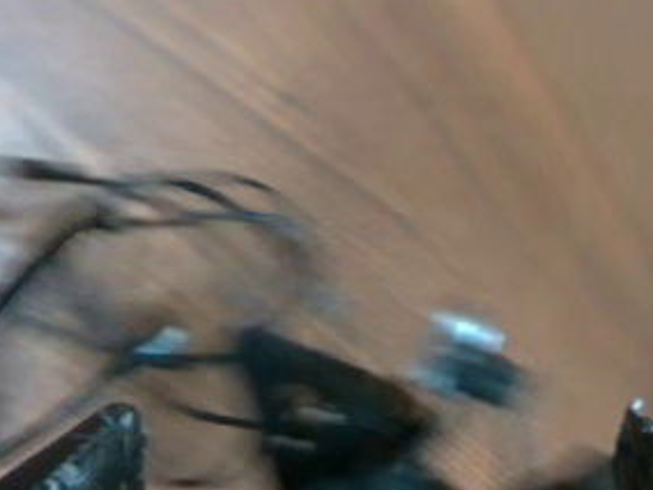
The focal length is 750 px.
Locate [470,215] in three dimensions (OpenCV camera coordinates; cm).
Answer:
(13.6, -2.8, 69.3)

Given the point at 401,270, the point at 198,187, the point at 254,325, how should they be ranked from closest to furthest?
the point at 198,187 < the point at 254,325 < the point at 401,270

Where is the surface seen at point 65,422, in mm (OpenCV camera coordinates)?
(-140, 95, 428)

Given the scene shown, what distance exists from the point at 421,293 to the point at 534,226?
202 mm

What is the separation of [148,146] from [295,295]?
15.6 cm

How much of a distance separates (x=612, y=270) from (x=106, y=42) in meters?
0.721

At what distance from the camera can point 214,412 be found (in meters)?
0.500

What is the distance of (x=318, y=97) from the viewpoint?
546 mm

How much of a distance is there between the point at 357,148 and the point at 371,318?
13.6 centimetres

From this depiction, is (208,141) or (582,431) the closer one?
(208,141)

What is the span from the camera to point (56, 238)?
1.363 feet

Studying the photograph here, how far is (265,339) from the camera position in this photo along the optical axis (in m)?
0.398

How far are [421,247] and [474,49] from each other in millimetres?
198

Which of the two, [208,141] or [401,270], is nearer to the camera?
[208,141]

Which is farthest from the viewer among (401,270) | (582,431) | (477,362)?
(582,431)

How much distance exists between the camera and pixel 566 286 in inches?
33.27

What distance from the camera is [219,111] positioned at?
0.484 m

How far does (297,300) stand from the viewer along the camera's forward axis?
0.545 meters

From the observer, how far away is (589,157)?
869mm

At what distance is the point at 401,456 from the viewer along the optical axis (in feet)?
1.193

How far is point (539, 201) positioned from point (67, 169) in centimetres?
52.2

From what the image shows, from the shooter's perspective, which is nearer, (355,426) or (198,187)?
(355,426)

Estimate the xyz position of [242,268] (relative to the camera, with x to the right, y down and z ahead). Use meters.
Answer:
(-0.054, 0.014, 0.506)
